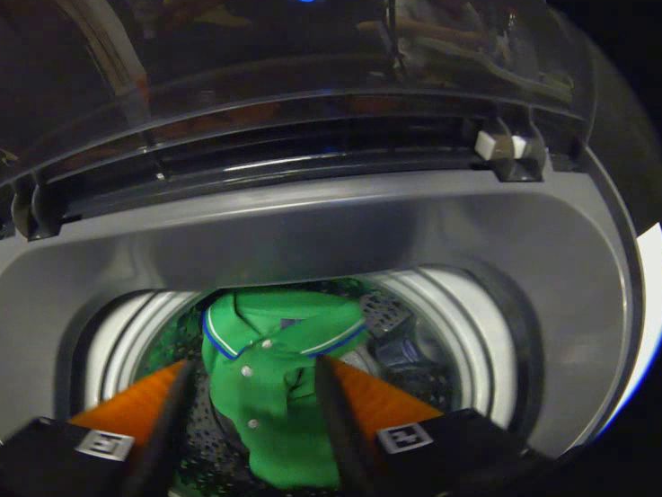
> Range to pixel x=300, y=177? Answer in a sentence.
The range from the camera to pixel x=300, y=177 is 11.6 centimeters.
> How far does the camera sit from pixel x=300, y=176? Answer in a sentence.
In camera coordinates, pixel x=300, y=176 has a depth of 11.6 centimeters.
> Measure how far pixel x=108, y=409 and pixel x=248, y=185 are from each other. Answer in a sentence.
The distance from pixel x=108, y=409 to pixel x=248, y=185 is 11.9 centimeters.
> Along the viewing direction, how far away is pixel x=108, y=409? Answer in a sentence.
The z-distance from the camera to pixel x=108, y=409 is 7.0 centimeters.
